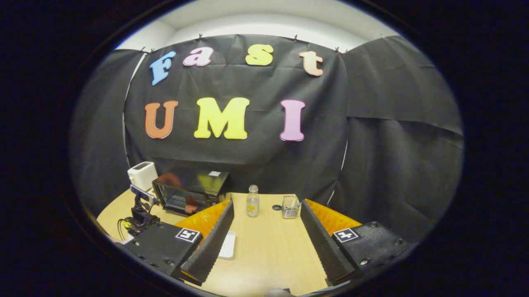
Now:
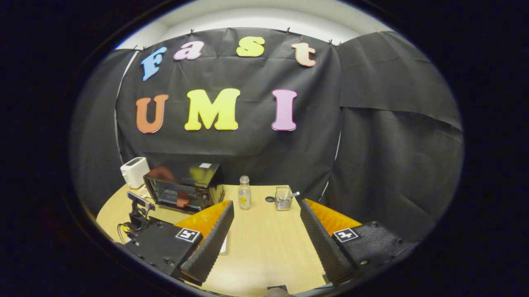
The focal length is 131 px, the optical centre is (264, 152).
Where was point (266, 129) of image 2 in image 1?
[275, 139]
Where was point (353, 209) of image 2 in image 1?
[358, 216]
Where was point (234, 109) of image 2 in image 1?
[243, 119]
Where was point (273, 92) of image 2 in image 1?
[282, 102]
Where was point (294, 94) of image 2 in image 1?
[302, 104]
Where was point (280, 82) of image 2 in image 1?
[289, 92]
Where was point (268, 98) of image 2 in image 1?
[277, 108]
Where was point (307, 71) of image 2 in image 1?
[315, 80]
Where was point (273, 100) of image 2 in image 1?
[282, 110]
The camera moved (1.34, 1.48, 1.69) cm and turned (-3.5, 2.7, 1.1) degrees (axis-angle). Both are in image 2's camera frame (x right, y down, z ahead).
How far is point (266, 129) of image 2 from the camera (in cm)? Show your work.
Same point in image 1: (275, 139)
Lens distortion: small
With the camera's turn undone = (275, 139) rotated by (3.5, -2.7, -1.1) degrees = (269, 131)
Shift in x = 269 - 266 = 3 px, too small to triangulate
Estimated depth ≈ 79.7 cm
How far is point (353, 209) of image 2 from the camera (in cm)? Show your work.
Same point in image 1: (358, 216)
Lens distortion: too large to triangulate
Estimated depth ≈ 60.8 cm
